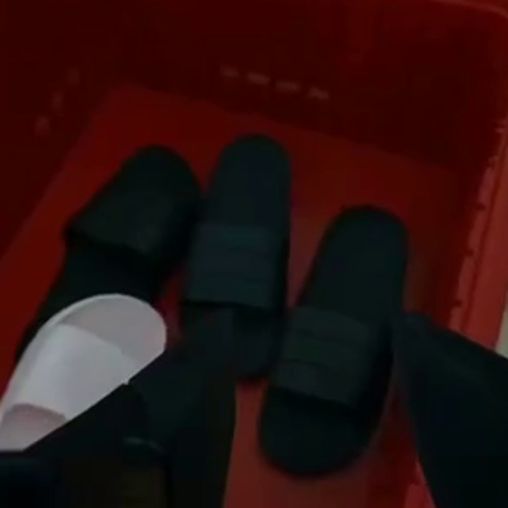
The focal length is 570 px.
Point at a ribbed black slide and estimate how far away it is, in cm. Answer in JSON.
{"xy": [322, 410], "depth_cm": 43.3}
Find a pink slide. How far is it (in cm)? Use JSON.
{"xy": [95, 343], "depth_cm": 44.4}
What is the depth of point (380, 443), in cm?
44.6
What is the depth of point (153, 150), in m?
0.57
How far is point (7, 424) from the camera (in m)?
0.38
